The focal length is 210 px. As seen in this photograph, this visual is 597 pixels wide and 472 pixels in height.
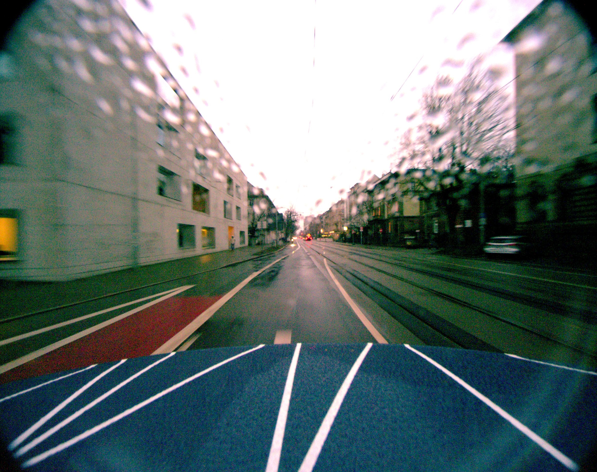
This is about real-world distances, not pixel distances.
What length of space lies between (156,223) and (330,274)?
11.4 m

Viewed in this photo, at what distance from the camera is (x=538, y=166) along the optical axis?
17.0m

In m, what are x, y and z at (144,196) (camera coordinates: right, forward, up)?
(-9.02, 12.22, 2.46)

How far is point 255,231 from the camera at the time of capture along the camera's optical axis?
135ft

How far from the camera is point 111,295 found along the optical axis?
7.10m

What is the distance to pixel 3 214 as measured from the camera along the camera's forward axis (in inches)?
310

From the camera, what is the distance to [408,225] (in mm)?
38141

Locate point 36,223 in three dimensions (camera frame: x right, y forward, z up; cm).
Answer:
(-984, 783, 54)

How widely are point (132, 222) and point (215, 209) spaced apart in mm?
11517

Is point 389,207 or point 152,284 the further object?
point 389,207

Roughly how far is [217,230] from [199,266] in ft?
34.6

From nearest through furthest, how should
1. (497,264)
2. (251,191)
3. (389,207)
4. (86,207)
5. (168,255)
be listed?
(86,207)
(497,264)
(168,255)
(389,207)
(251,191)

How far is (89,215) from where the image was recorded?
891 cm

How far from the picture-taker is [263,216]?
44490mm

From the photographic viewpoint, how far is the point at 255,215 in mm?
43637

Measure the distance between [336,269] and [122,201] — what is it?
1135 centimetres

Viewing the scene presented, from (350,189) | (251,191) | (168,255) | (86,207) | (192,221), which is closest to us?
(86,207)

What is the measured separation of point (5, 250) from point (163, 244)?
6.37 m

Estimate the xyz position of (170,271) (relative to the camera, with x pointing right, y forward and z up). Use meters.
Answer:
(-6.99, 11.35, -1.79)

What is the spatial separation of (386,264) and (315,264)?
396 centimetres

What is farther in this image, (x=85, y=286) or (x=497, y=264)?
(x=497, y=264)

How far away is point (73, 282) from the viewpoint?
825 centimetres
